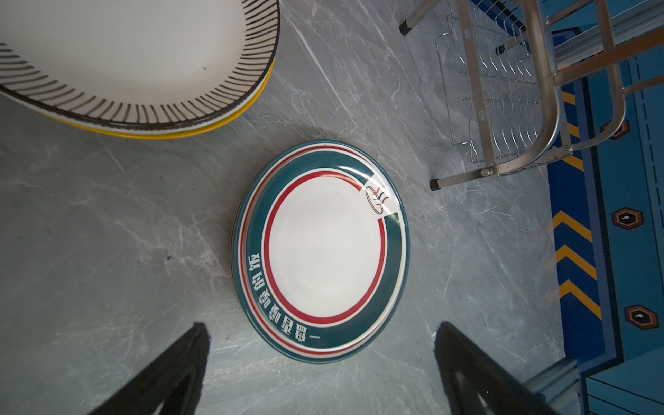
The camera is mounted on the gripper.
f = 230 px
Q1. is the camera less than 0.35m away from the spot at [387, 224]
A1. Yes.

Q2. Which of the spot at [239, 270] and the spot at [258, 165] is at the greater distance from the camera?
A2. The spot at [258, 165].

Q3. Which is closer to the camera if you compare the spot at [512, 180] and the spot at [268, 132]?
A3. The spot at [268, 132].

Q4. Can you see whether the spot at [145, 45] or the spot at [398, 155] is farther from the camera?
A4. The spot at [398, 155].

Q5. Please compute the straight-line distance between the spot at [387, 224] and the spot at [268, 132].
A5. Around 0.161m.

